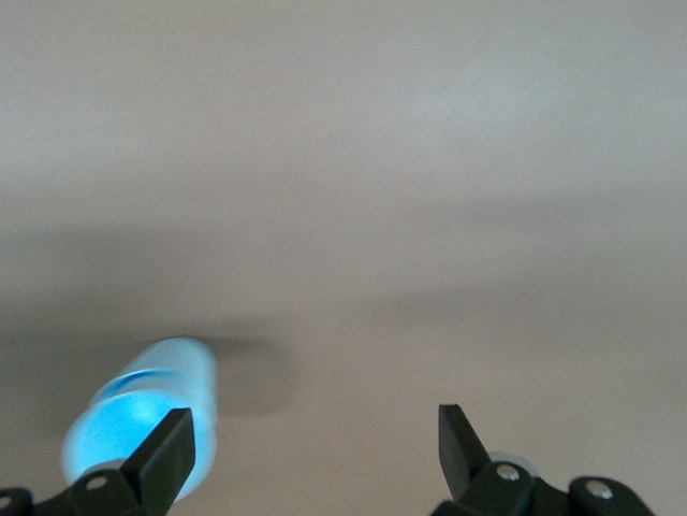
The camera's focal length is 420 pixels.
- Please estimate how far the brighter blue cup lies ahead of the gripper tips along its pointing axis. Roughly is fine.
- ~11 centimetres
- Please say whether the brighter blue cup lies to the right of the robot's hand.
- No
